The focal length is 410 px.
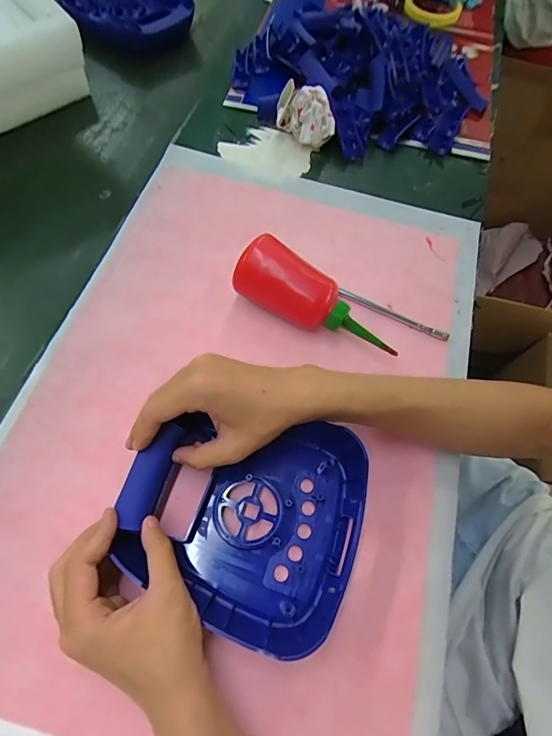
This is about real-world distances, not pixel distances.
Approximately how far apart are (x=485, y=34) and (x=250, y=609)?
88.9 centimetres

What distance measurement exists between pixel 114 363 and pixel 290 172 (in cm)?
32.8

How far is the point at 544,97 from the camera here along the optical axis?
35.81 inches

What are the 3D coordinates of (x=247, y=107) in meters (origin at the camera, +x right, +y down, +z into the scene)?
(-0.039, -0.351, 0.557)

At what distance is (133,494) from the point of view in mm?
309

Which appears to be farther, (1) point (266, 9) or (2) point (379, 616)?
(1) point (266, 9)

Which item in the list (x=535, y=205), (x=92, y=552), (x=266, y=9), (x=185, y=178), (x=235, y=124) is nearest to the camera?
(x=92, y=552)

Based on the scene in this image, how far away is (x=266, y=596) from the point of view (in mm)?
316

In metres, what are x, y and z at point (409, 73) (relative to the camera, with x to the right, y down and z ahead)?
(0.187, -0.412, 0.578)

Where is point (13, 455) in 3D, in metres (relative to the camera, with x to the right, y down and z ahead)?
(-0.222, 0.074, 0.348)

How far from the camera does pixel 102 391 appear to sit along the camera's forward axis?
381mm

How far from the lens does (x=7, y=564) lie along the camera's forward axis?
31.7 centimetres

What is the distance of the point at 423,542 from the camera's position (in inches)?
13.68

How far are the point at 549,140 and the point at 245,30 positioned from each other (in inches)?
31.99

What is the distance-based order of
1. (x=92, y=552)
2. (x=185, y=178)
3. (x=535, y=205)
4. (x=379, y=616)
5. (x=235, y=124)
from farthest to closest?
(x=535, y=205) > (x=235, y=124) > (x=185, y=178) > (x=379, y=616) > (x=92, y=552)

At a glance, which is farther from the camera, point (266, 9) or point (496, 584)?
point (266, 9)

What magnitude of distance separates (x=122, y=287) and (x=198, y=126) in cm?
27.2

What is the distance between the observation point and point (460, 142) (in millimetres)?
575

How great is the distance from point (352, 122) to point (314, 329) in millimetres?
307

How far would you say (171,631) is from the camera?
0.841 ft

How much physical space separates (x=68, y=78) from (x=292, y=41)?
31.2 centimetres

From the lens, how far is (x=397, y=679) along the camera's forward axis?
0.302 metres

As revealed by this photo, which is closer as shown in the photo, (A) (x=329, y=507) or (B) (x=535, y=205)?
(A) (x=329, y=507)
